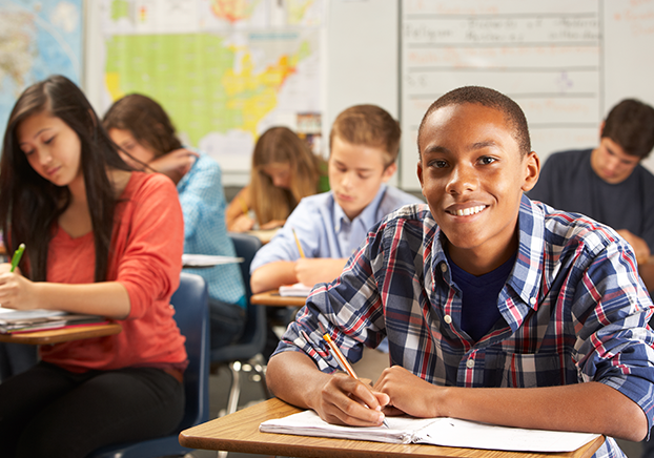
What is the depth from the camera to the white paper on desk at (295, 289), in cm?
199.9
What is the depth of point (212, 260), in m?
2.18
